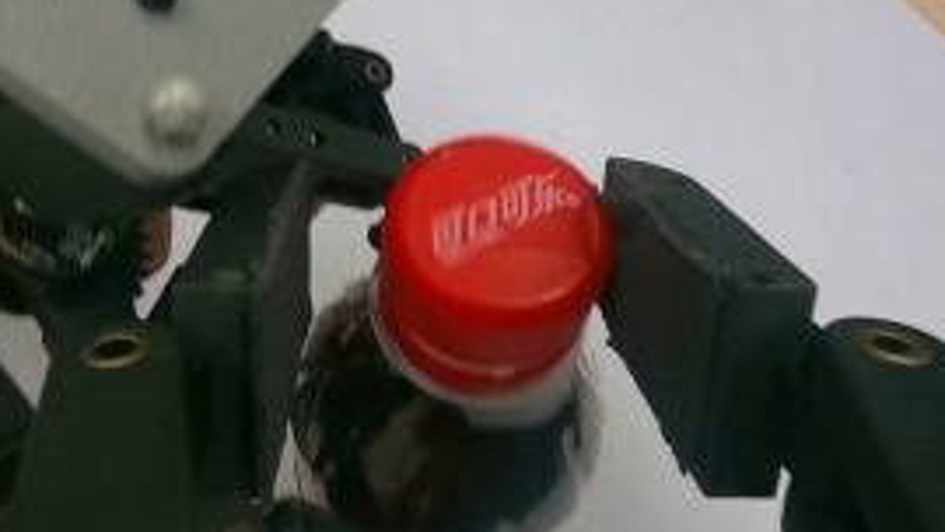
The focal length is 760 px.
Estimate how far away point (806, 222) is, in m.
0.335
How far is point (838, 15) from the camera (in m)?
0.404
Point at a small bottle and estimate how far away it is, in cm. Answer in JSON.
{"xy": [446, 404], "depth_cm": 10.1}
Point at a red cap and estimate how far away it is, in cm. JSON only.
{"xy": [495, 267], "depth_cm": 8.2}
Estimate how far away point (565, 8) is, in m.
0.402
